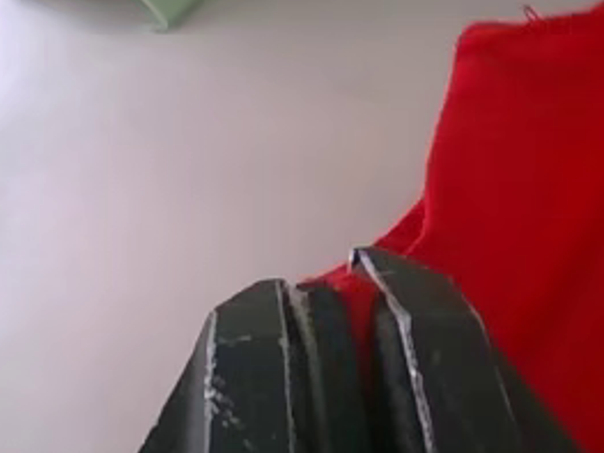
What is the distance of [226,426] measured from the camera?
6.3 cm

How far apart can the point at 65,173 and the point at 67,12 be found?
119mm

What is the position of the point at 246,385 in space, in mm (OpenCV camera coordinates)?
(-4, 12, 67)

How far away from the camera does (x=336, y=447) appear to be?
0.216 feet

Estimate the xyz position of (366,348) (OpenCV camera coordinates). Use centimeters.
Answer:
(0.5, 1.1, 7.8)

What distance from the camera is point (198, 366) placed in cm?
7.0

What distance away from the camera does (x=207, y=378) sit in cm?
6.8

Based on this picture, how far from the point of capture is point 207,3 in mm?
336

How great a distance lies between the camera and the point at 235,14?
321 millimetres

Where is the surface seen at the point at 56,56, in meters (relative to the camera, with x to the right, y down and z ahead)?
(-0.098, -0.068, 0.356)

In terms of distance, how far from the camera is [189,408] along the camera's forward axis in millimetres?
68

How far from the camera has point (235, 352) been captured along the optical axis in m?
0.070

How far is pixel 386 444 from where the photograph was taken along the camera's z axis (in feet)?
0.220
